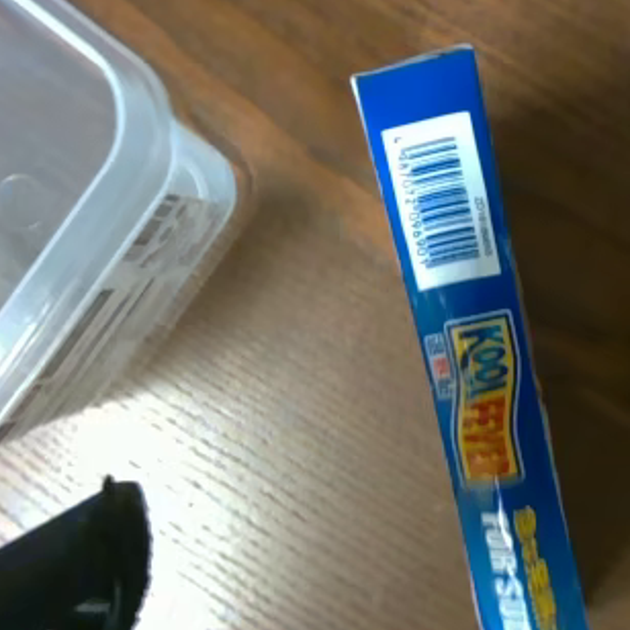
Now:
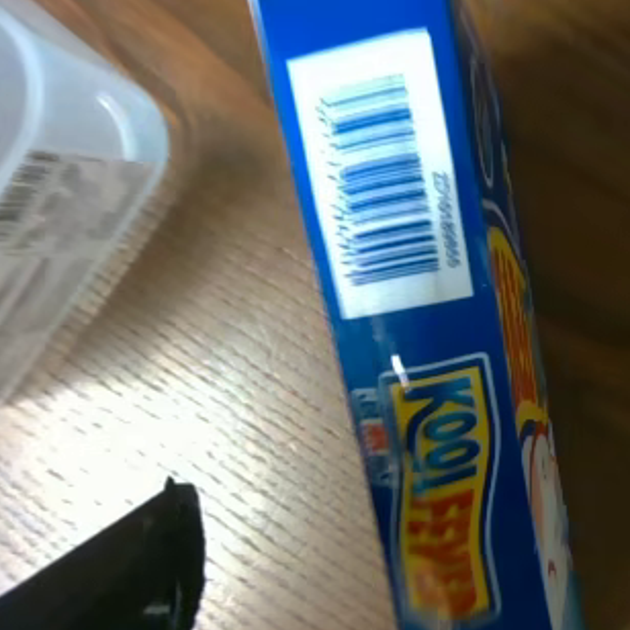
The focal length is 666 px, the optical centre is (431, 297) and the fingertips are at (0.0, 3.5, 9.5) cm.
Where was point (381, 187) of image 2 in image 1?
[441, 206]
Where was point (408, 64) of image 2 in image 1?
[457, 131]
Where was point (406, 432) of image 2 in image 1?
[461, 358]
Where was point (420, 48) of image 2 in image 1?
[464, 121]
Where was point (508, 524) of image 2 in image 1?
[527, 417]
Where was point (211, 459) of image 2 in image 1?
[266, 445]
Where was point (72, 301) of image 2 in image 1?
[156, 318]
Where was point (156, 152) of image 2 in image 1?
[229, 197]
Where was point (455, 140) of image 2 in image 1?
[487, 177]
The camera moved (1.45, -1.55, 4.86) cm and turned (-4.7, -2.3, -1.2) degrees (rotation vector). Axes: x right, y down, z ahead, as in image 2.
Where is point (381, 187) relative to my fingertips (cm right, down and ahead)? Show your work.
Match in image 1: (441, 206)
Lens distortion: small
Without the rotation = (441, 206) rotated by (4.7, 2.3, 1.2) degrees = (471, 150)
Parallax in x = 471 - 381 = 90 px
Pixels from centre = 471 - 431 = 40 px
Depth = (focal length * move right - pixels from centre * move ahead) / parallax = (666 * 1.45 - 40 * 4.86) / 90 = (965.7 - 194.4) / 90 = 771.3 / 90 = 8.6 cm
Right of the camera = (x - centre x) * depth / focal length = (381 - 431) * 8.6 / 666 = -0.6 cm
Down from the camera = (y - centre y) * depth / focal length = (187 - 297) * 8.6 / 666 = -1.4 cm
Offset = (right, down, depth) - fingertips = (-0.6, -1.4, 8.6) - (0.0, 3.5, 9.5) = (-0.6, -4.9, -0.9) cm
Is that point where the fingertips would close? no
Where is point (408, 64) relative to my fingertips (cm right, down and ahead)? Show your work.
Match in image 1: (457, 131)
Lens distortion: small
Without the rotation = (457, 131) rotated by (4.7, 2.3, 1.2) degrees = (489, 72)
Parallax in x = 489 - 408 = 81 px
Pixels from centre = 489 - 431 = 58 px
Depth = (focal length * move right - pixels from centre * move ahead) / parallax = (666 * 1.45 - 58 * 4.86) / 81 = (965.7 - 281.88) / 81 = 683.82 / 81 = 8.4 cm
Right of the camera = (x - centre x) * depth / focal length = (408 - 431) * 8.4 / 666 = -0.3 cm
Down from the camera = (y - centre y) * depth / focal length = (64 - 297) * 8.4 / 666 = -2.9 cm
Offset = (right, down, depth) - fingertips = (-0.3, -2.9, 8.4) - (0.0, 3.5, 9.5) = (-0.3, -6.4, -1.1) cm
Is that point where the fingertips would close? no
